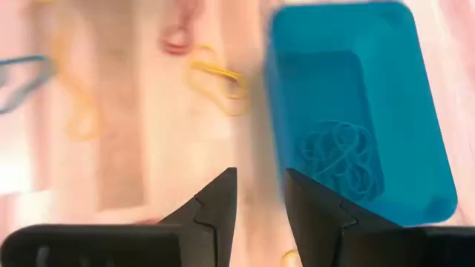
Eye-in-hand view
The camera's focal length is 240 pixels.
**If the gripper moves 12 in in the direction it points, is it still short of the teal bin at (358, 136), or not? (yes/no)**
No.

**How much do the fingers need to go left or right to get in line with the teal bin at (358, 136), in inches?**
4.5 to the right

